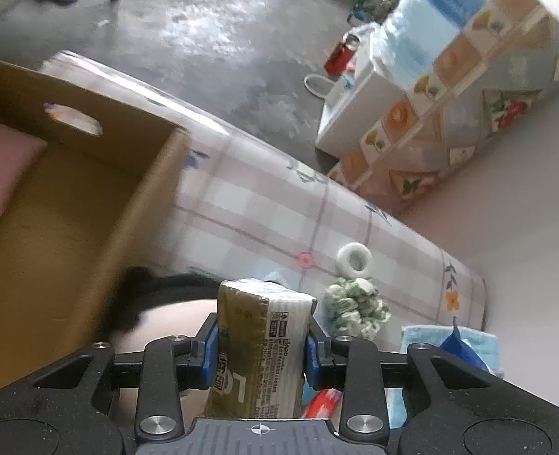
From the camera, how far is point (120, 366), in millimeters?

81

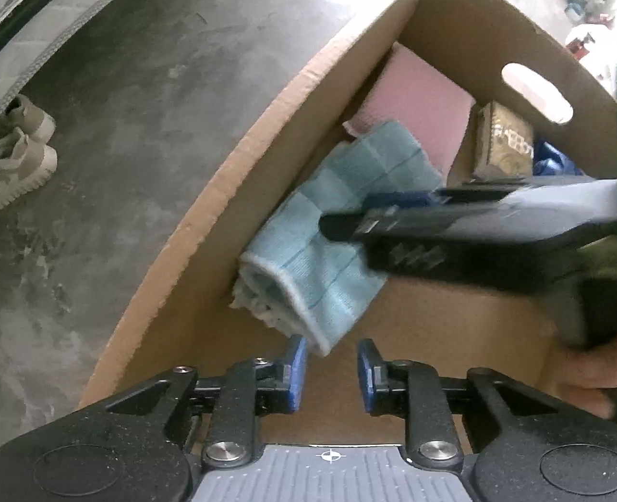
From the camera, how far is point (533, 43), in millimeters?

203

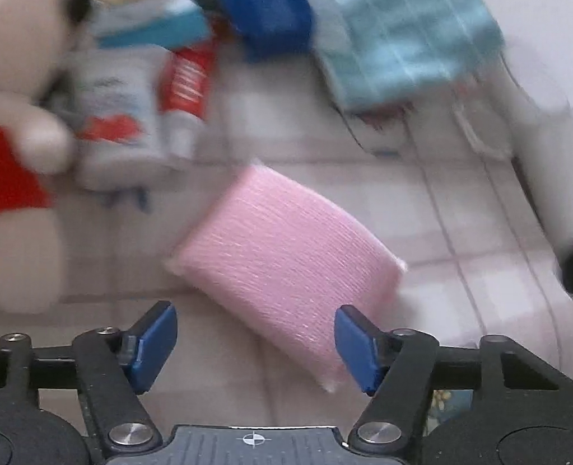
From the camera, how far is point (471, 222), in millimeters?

298

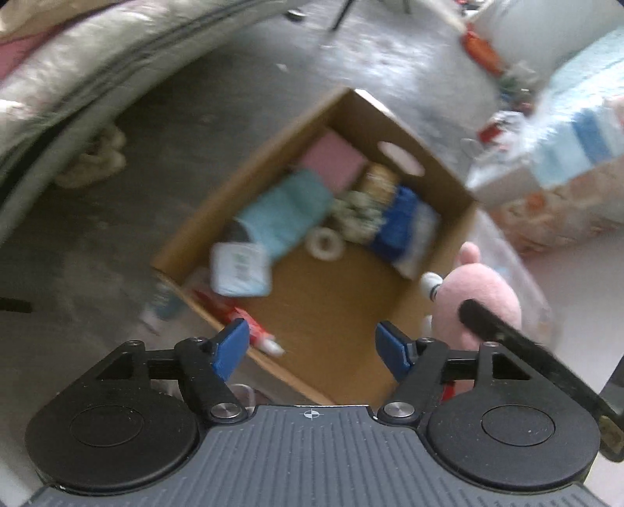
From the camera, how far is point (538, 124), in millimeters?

1226

